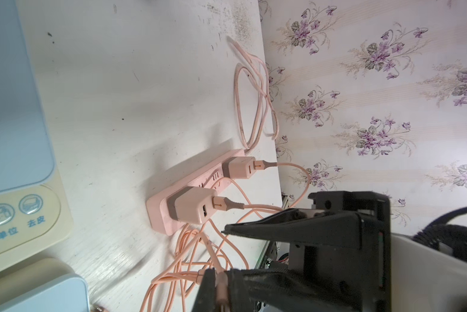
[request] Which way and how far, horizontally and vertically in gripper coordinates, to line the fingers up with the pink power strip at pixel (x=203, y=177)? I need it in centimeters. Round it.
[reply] 3 left, 6 down
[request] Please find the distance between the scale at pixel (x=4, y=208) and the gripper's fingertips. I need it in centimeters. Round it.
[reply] 14
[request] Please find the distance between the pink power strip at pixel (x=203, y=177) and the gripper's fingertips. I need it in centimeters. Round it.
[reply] 20
